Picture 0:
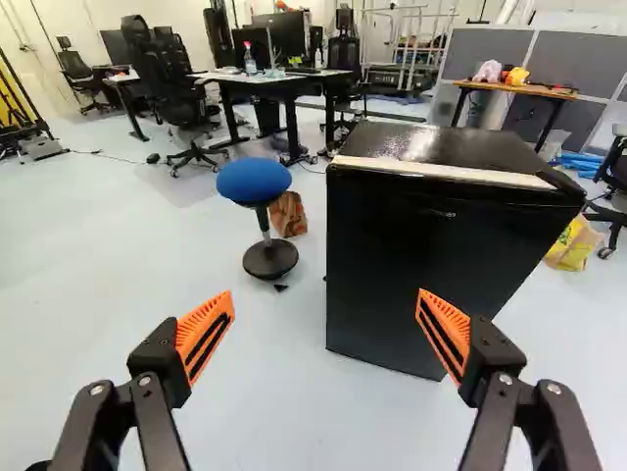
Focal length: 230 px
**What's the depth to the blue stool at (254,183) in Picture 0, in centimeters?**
89.4 centimeters.

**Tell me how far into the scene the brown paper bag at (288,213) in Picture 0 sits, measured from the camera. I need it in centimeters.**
143.1 centimeters.

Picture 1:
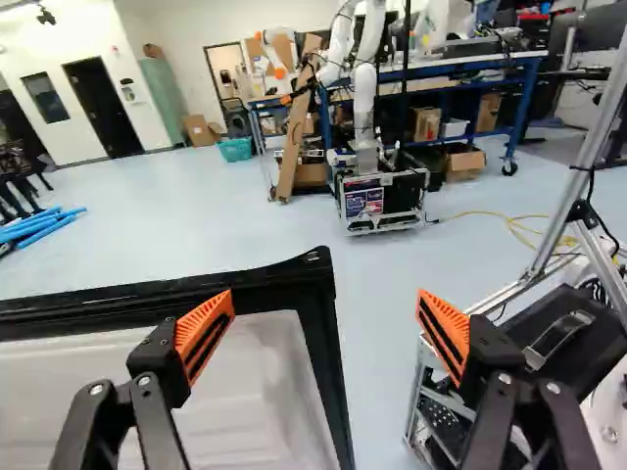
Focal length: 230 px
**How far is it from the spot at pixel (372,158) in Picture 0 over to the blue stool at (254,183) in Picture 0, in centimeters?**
53.3 centimeters.

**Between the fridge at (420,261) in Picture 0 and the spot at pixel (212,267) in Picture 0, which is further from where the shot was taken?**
The spot at pixel (212,267) in Picture 0.

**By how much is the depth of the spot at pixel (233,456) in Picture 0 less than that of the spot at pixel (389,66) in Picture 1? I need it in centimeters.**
95.9 centimeters.

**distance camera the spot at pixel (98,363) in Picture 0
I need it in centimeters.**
94.2 centimeters.

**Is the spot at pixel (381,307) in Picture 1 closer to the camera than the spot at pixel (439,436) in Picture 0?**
No.

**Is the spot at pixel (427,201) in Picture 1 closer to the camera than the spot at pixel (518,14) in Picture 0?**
Yes.

